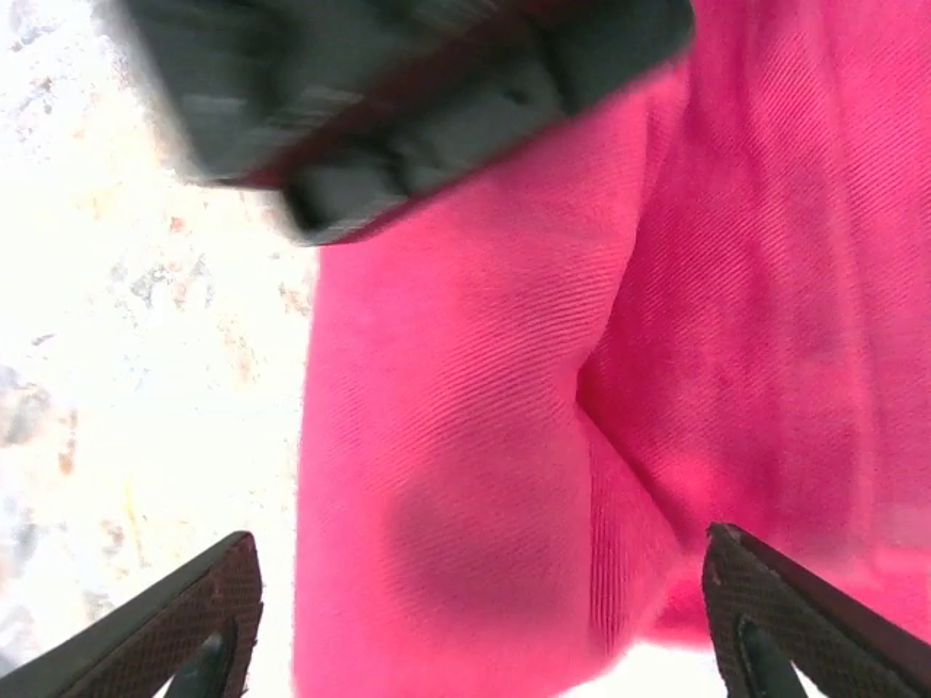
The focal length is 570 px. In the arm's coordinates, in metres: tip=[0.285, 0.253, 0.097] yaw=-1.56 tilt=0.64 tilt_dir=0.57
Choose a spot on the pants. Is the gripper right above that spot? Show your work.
Pants: at (493, 480)
Where the gripper would land: (526, 527)
Gap right in the image: about -0.006 m
Gap up in the image: about 0.010 m
Image right, in the arm's axes = (cos(yaw), sin(yaw)) = (cos(-1.56), sin(-1.56)) = (0.011, -1.000)
Image up, in the arm's axes = (-sin(yaw), cos(yaw)) = (1.000, 0.011)
Move = gap right * image right + gap up * image up = -0.006 * (0.011, -1.000) + 0.010 * (1.000, 0.011) = (0.010, 0.006) m
Goal = tip + move = (0.285, 0.253) + (0.010, 0.006) = (0.295, 0.259) m
Length of the move = sqrt(0.010^2 + 0.006^2) = 0.012 m
Lined up (within 0.02 m)? 0.012 < 0.02, so yes
